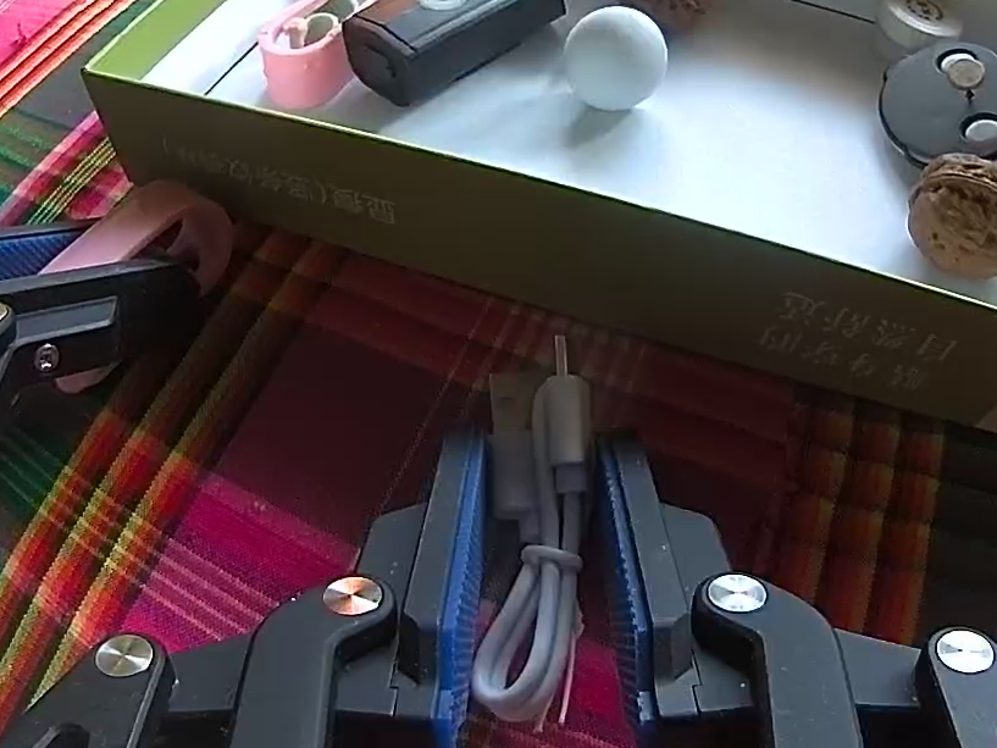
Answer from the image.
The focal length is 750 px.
the white ball at (615, 51) width (real): 25 mm
Euclidean distance the pink clip at (304, 57) to the green-rimmed white box at (745, 140): 111 mm
depth reading for the green-rimmed white box at (745, 140): 182 mm
the white ball at (615, 51) z distance from camera: 175 mm
